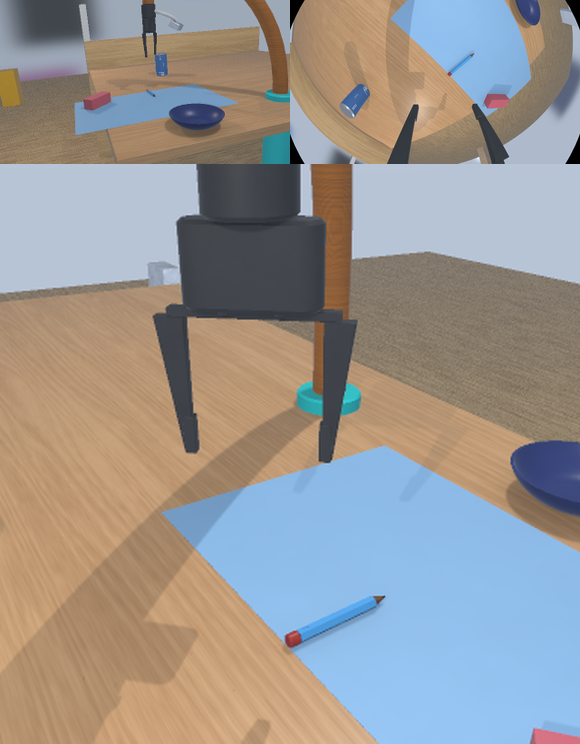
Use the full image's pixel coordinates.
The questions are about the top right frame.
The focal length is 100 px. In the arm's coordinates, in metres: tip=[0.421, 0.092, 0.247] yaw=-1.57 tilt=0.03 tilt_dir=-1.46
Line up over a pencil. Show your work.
Pencil: at (460, 64)
Spot straight below the gripper: (439, 69)
Offset right in the image ≈ 0.056 m
Offset up in the image ≈ 0.017 m
Image right, in the arm's axes = (cos(yaw), sin(yaw)) = (cos(-1.57), sin(-1.57)) = (0.001, -1.000)
Image up, in the arm's axes = (-sin(yaw), cos(yaw)) = (1.000, 0.001)
Move = offset right · image right + offset up · image up = 0.056 · (0.001, -1.000) + 0.017 · (1.000, 0.001) = (0.017, -0.056) m
Target = tip + move = (0.421, 0.092) + (0.017, -0.056) = (0.438, 0.036) m
Length of the move = √(0.017² + (-0.056)²) = 0.059 m
Lined up before the move (within 0.02 m)? 0.059 ≥ 0.02, so no
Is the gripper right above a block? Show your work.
Block: at (496, 100)
Spot straight below the gripper: (439, 69)
Offset right in the image ≈ 0.208 m
Offset up in the image ≈ -0.101 m
Image right, in the arm's axes = (cos(yaw), sin(yaw)) = (cos(-1.57), sin(-1.57)) = (0.001, -1.000)
Image up, in the arm's axes = (-sin(yaw), cos(yaw)) = (1.000, 0.001)
Move = offset right · image right + offset up · image up = 0.208 · (0.001, -1.000) + (-0.101) · (1.000, 0.001) = (-0.101, -0.208) m
Target = tip + move = (0.421, 0.092) + (-0.101, -0.208) = (0.320, -0.116) m
Length of the move = √((-0.101)² + (-0.208)²) = 0.231 m
Lined up (within 0.02 m)? 0.231 ≥ 0.02, so no
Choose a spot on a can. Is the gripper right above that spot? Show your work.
Can: at (354, 101)
Spot straight below the gripper: (439, 69)
Offset right in the image ≈ -0.264 m
Offset up in the image ≈ -0.061 m
Image right, in the arm's axes = (cos(yaw), sin(yaw)) = (cos(-1.57), sin(-1.57)) = (0.001, -1.000)
Image up, in the arm's axes = (-sin(yaw), cos(yaw)) = (1.000, 0.001)
Move = offset right · image right + offset up · image up = -0.264 · (0.001, -1.000) + (-0.061) · (1.000, 0.001) = (-0.061, 0.264) m
Target = tip + move = (0.421, 0.092) + (-0.061, 0.264) = (0.360, 0.356) m
Length of the move = √((-0.061)² + 0.264²) = 0.271 m
Lined up (within 0.02 m)? 0.271 ≥ 0.02, so no
